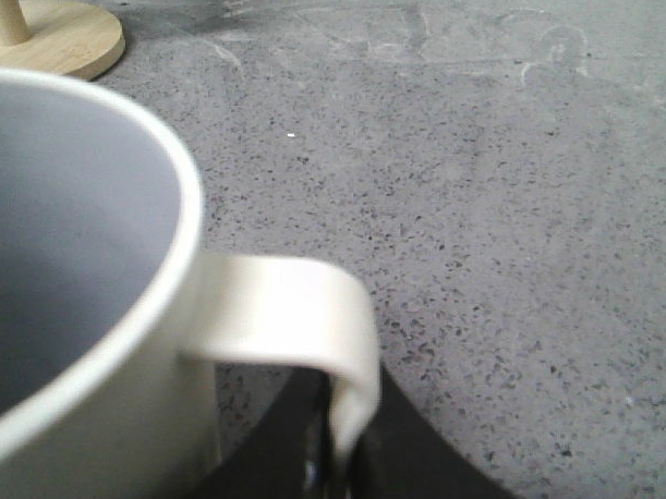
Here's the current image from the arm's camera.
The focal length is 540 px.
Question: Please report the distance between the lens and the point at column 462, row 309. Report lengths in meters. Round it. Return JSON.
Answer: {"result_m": 0.18}

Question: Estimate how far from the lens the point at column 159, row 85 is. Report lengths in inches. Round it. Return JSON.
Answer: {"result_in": 12}

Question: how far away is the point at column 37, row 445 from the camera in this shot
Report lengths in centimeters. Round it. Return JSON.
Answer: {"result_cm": 5}

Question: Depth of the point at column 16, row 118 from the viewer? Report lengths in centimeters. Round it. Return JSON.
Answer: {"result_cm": 10}

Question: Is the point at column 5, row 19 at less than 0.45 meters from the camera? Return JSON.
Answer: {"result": true}

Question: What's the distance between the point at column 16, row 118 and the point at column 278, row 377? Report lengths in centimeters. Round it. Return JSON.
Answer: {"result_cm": 10}

